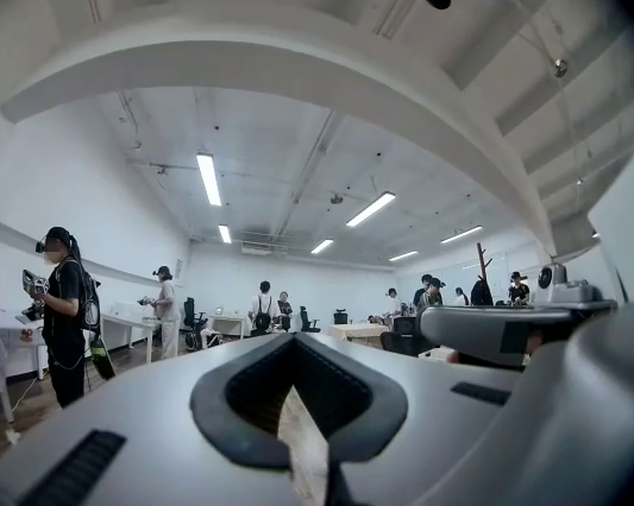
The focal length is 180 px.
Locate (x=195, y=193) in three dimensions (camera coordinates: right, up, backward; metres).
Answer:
(-2.458, 1.238, -3.041)

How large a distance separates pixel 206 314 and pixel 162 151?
14.558 ft

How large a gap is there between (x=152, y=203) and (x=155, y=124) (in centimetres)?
169.6

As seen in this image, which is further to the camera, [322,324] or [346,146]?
[322,324]

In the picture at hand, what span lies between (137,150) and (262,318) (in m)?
3.33

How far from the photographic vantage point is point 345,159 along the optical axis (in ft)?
9.04

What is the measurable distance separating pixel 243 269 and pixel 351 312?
3915mm

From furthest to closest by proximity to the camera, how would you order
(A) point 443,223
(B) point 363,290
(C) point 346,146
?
(B) point 363,290 → (A) point 443,223 → (C) point 346,146

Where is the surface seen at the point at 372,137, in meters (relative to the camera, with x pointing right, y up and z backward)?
(0.856, 1.678, -2.319)

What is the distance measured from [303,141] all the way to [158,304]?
126.40 inches

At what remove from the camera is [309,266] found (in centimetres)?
611.3

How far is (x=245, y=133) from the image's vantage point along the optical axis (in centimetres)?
201.4

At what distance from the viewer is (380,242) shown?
624.3 cm

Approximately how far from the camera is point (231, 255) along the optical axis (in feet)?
17.52

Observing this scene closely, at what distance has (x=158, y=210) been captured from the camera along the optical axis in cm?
277.3

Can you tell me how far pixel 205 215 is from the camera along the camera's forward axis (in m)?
3.96

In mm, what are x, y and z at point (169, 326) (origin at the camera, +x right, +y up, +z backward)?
(-2169, -1137, -2049)

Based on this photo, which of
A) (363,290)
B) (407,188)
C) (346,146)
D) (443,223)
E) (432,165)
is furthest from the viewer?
(363,290)

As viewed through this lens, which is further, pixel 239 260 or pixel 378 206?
pixel 239 260

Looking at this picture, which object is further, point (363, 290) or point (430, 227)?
point (363, 290)

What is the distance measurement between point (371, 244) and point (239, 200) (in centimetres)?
462.2

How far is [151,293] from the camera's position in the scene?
9.568 ft

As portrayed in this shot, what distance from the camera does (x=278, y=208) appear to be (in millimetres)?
4024
